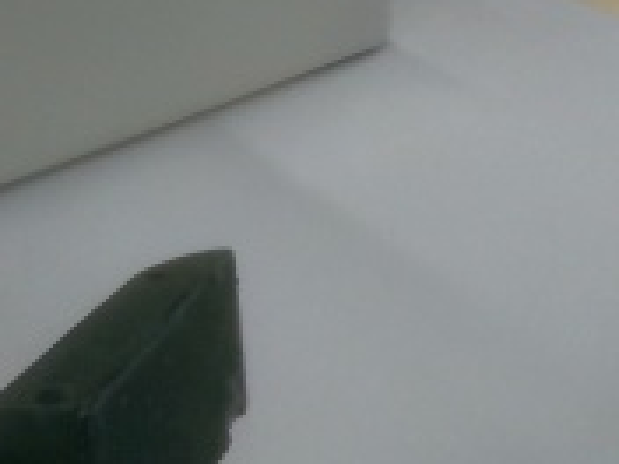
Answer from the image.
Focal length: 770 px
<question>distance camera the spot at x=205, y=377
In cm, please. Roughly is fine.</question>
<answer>9 centimeters</answer>
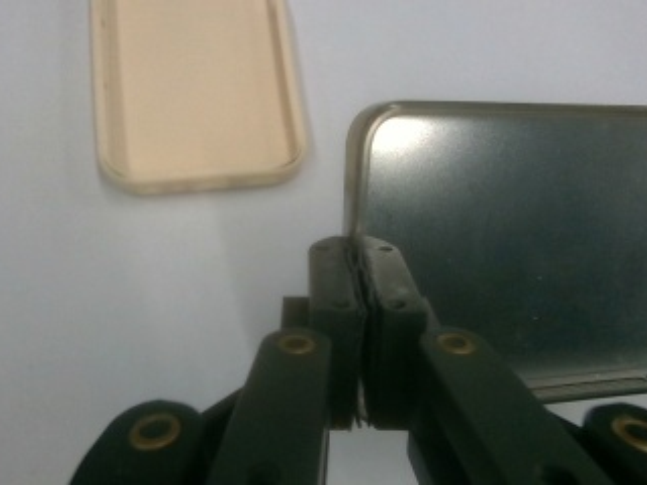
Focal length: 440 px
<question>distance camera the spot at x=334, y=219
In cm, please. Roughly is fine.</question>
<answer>18 centimeters</answer>
